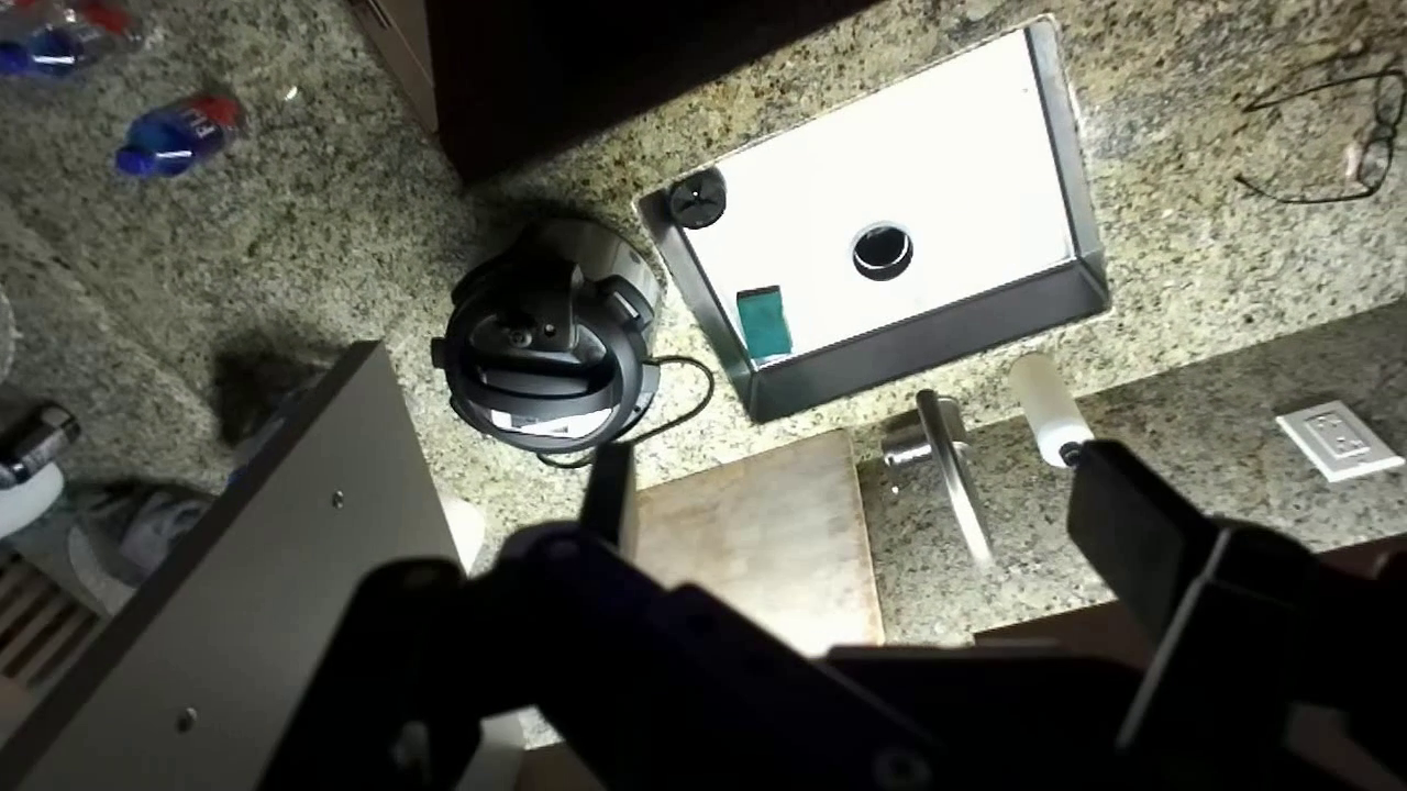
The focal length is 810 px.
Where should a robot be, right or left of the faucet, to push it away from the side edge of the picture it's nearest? right
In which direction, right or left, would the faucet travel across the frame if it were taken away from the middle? right
